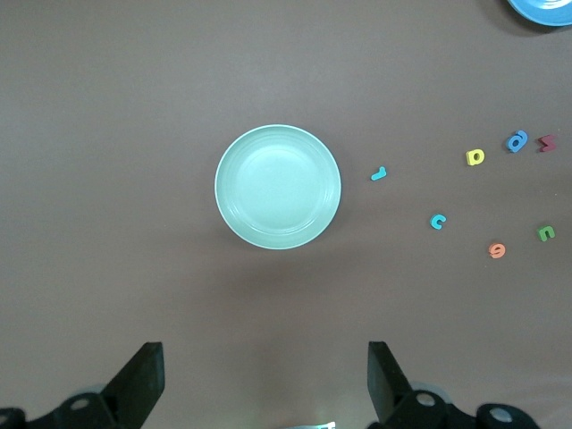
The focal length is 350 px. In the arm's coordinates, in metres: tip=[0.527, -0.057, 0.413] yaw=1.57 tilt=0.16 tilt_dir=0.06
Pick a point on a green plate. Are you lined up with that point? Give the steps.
Green plate: pixel (277, 180)
Where the gripper would land: (279, 195)
Error right in the image ≈ -0.003 m
Error up in the image ≈ 0.023 m
Image right, in the arm's axes = (cos(yaw), sin(yaw)) = (cos(1.57), sin(1.57)) = (0.001, 1.000)
Image up, in the arm's axes = (-sin(yaw), cos(yaw)) = (-1.000, 0.001)
Move = error right * image right + error up * image up = -0.003 * (0.001, 1.000) + 0.023 * (-1.000, 0.001) = (-0.023, -0.003) m
New position = tip + move = (0.527, -0.057) + (-0.023, -0.003) = (0.504, -0.060) m
Length of the move = sqrt((-0.023)^2 + (-0.003)^2) = 0.023 m
Lined up (within 0.02 m)? 0.023 >= 0.02, so no
